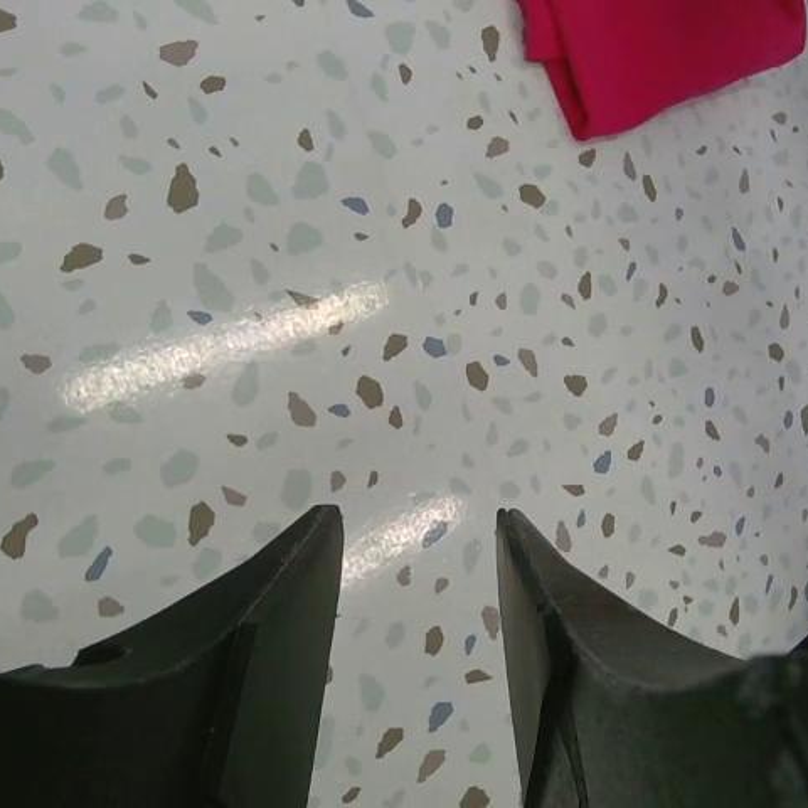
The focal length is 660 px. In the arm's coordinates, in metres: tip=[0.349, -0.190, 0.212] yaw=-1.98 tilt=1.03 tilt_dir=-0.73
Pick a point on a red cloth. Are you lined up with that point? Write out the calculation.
Red cloth: at (623, 59)
Going straight down, the gripper lands at: (238, 497)
Error right in the image ≈ 0.243 m
Error up in the image ≈ 0.303 m
Image right, in the arm's axes = (cos(yaw), sin(yaw)) = (cos(-1.98), sin(-1.98)) = (-0.398, -0.917)
Image up, in the arm's axes = (-sin(yaw), cos(yaw)) = (0.917, -0.398)
Move = error right * image right + error up * image up = 0.243 * (-0.398, -0.917) + 0.303 * (0.917, -0.398) = (0.181, -0.343) m
New position = tip + move = (0.349, -0.190) + (0.181, -0.343) = (0.530, -0.533) m
Length of the move = sqrt(0.181^2 + (-0.343)^2) = 0.388 m
Lined up (within 0.02 m)? 0.388 >= 0.02, so no
